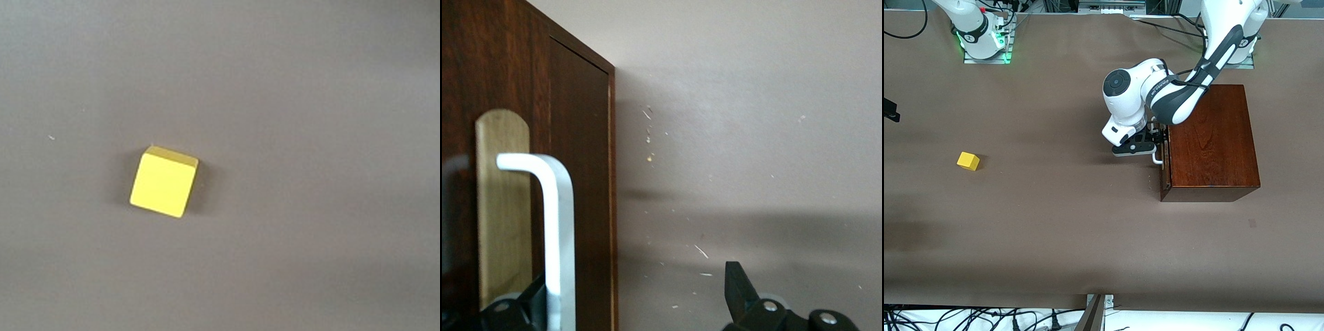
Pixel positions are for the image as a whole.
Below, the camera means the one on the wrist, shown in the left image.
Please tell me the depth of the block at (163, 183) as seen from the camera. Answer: I'd say 49.1 cm.
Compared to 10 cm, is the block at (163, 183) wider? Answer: No
